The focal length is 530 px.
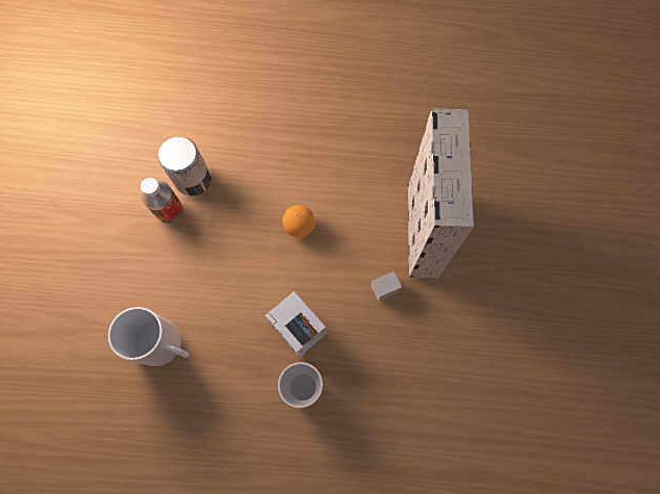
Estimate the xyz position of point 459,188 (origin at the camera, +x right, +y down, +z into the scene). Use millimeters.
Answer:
(189, -85, 766)

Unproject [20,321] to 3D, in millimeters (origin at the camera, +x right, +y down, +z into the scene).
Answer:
(-574, 140, 1004)

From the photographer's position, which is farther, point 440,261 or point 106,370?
point 106,370

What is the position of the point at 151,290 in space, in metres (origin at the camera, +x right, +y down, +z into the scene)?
(-0.338, 0.084, 1.018)

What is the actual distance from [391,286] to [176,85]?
0.634 metres

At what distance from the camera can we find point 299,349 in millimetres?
900

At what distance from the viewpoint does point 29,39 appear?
1201 millimetres

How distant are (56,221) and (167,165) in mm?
275

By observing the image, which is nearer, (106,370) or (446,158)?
(446,158)

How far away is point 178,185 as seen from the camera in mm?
1035

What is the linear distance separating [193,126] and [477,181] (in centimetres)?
60.0

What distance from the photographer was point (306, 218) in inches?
39.41

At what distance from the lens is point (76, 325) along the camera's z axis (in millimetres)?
1000

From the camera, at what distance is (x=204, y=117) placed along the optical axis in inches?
44.67

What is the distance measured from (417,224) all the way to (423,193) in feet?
0.225

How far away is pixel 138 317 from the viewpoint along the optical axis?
3.106 ft

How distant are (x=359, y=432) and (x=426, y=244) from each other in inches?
14.28

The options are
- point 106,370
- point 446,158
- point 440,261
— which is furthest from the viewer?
point 106,370

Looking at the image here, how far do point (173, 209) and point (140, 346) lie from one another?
26.3 cm

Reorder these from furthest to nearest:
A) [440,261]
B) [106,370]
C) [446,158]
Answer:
[106,370]
[440,261]
[446,158]

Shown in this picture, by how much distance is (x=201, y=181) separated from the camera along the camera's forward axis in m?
1.041

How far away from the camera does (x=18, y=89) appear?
3.809 ft
